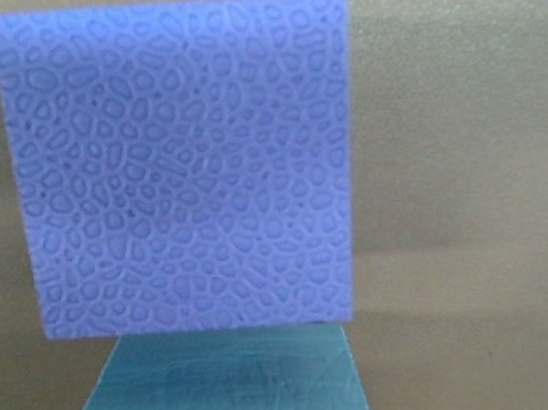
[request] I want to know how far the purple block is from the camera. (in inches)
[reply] 4.2 inches
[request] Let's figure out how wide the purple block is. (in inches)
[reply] 2.3 inches
